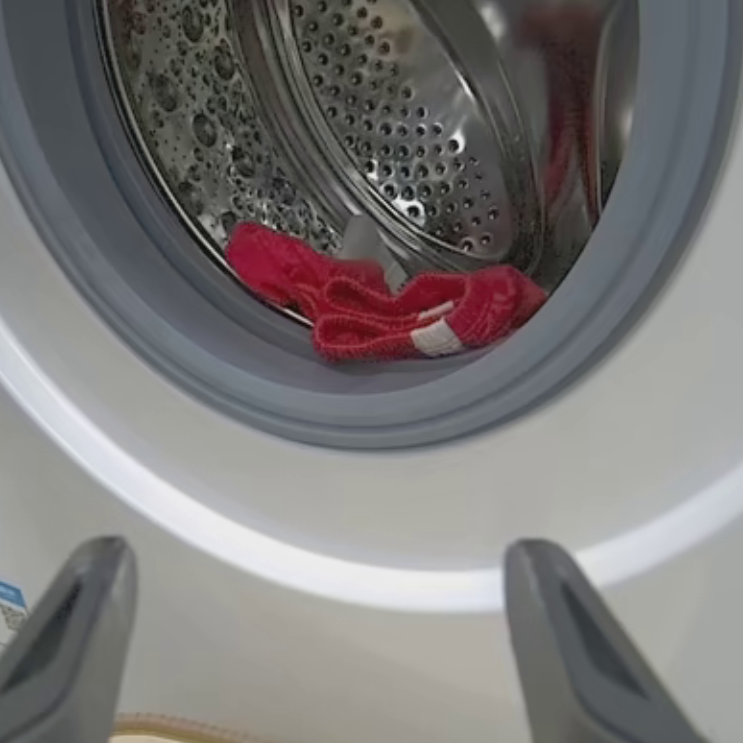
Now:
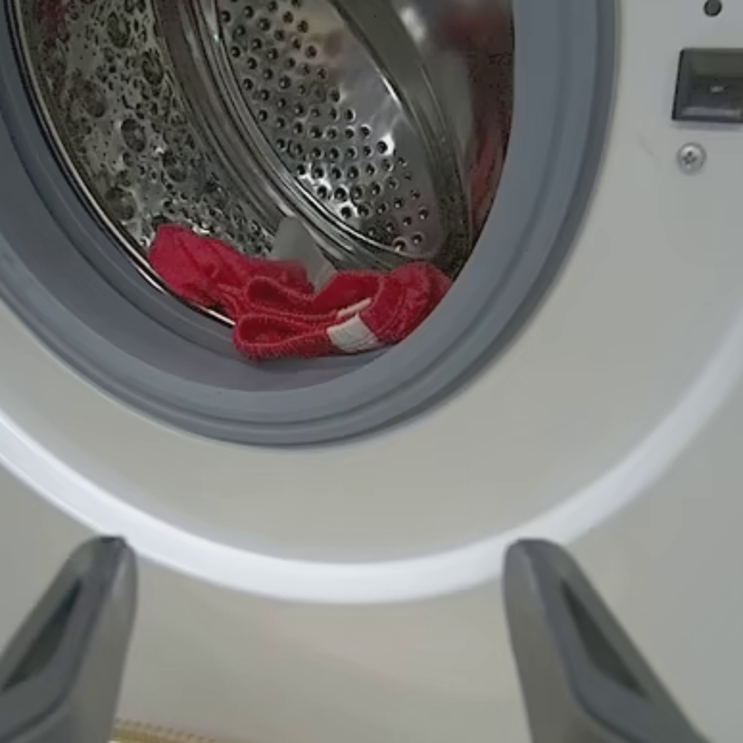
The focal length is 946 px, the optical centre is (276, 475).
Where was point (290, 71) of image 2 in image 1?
[362, 68]
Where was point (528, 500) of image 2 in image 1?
[617, 516]
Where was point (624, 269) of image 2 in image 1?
[740, 281]
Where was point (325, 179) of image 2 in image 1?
[392, 177]
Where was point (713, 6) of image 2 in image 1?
out of view
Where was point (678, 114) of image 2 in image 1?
out of view
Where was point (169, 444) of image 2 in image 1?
[244, 444]
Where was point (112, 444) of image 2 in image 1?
[185, 442]
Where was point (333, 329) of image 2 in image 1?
[415, 332]
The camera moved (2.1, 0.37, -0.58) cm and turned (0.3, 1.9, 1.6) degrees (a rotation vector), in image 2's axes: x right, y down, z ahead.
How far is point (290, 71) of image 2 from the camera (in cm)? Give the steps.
Same point in image 1: (362, 68)
Lens distortion: small
Without the rotation = (362, 68) rotated by (-0.3, -1.9, -1.6) degrees = (319, 73)
Parallax in x = 319 - 290 = 29 px
Pixels from centre = 319 - 276 = 43 px
Depth = (focal length * move right - pixels from centre * move ahead) / parallax = (946 * 2.1 - 43 * (-0.58)) / 29 = (1986.6 - (-24.94)) / 29 = 2011.54 / 29 = 69.4 cm
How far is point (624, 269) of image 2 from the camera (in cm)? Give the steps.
Same point in image 1: (740, 281)
Lens distortion: small
Without the rotation = (740, 281) rotated by (-0.3, -1.9, -1.6) degrees = (696, 277)
Parallax in x = 696 - 624 = 72 px
Pixels from centre = 696 - 276 = 420 px
Depth = (focal length * move right - pixels from centre * move ahead) / parallax = (946 * 2.1 - 420 * (-0.58)) / 72 = (1986.6 - (-243.6)) / 72 = 2230.2 / 72 = 31.0 cm
